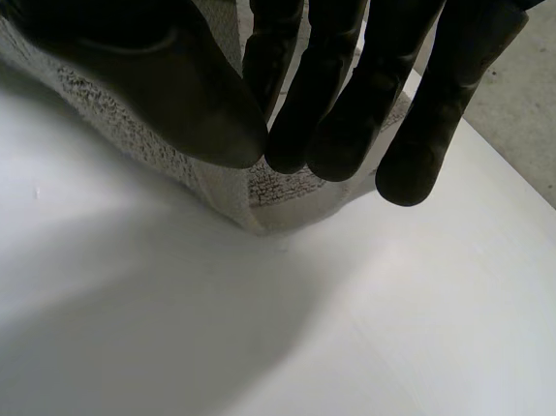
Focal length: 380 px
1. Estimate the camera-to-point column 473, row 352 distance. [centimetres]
21.9
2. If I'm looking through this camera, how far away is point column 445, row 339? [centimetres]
21.4
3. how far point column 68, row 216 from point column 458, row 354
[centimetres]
20.9
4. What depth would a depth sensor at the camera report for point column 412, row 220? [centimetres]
28.2
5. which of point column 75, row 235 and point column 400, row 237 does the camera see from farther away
point column 400, row 237
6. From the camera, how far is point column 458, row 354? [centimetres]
21.2
